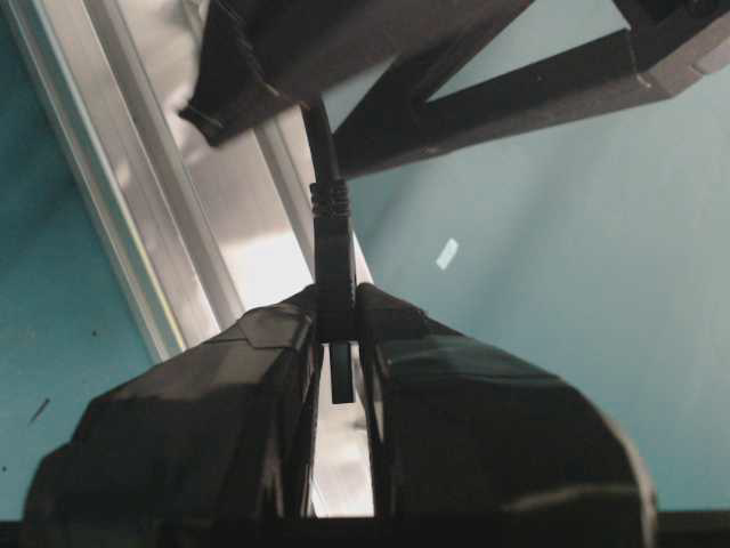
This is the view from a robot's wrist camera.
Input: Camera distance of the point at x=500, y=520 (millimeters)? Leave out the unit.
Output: 55
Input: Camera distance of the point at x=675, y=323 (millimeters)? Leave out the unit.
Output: 318
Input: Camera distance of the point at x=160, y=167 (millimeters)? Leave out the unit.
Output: 171
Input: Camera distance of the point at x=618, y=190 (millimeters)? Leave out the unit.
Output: 308
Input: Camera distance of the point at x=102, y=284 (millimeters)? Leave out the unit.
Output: 194
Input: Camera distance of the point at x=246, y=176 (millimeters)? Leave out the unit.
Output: 182
